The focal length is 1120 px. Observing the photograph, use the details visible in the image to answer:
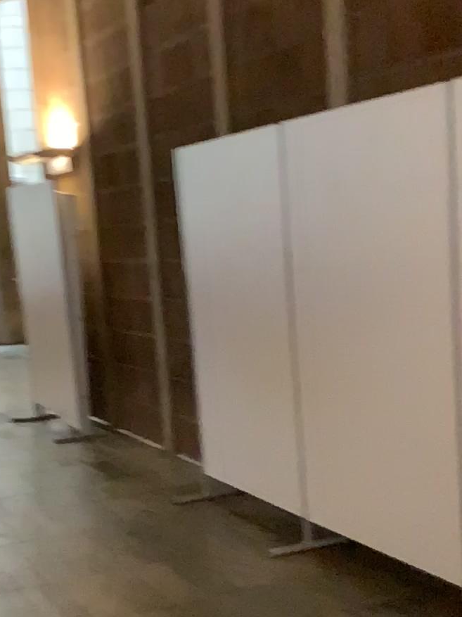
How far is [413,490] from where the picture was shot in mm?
4316

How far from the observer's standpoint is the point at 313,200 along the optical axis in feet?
15.7

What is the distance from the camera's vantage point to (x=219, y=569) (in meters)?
4.90

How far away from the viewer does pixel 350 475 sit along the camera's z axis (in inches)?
187

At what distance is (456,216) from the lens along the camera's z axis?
389 centimetres

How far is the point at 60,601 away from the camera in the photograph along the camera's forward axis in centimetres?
461

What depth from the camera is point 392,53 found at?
458cm

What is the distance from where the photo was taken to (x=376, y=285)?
4.39 m
